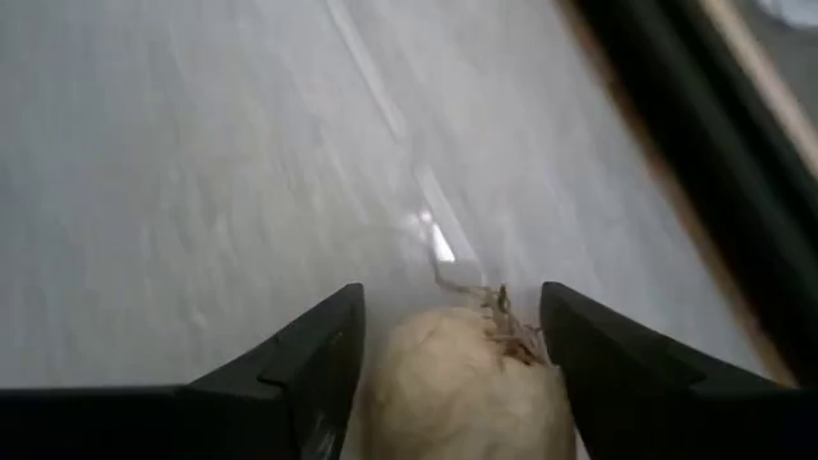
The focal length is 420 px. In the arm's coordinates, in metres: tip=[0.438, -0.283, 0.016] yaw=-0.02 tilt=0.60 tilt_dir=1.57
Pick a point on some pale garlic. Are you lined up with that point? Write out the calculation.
Pale garlic: at (458, 390)
Spot straight below the gripper: (454, 303)
Offset right in the image ≈ -0.002 m
Offset up in the image ≈ -0.019 m
Image right, in the arm's axes = (cos(yaw), sin(yaw)) = (cos(-0.02), sin(-0.02)) = (1.000, -0.020)
Image up, in the arm's axes = (-sin(yaw), cos(yaw)) = (0.020, 1.000)
Move = offset right × image right + offset up × image up = -0.002 × (1.000, -0.020) + (-0.019) × (0.020, 1.000) = (-0.002, -0.019) m
Goal = tip + move = (0.438, -0.283) + (-0.002, -0.019) = (0.436, -0.302) m
Length of the move = √((-0.002)² + (-0.019)²) = 0.019 m
Lined up (within 0.02 m)? 0.019 < 0.02, so yes
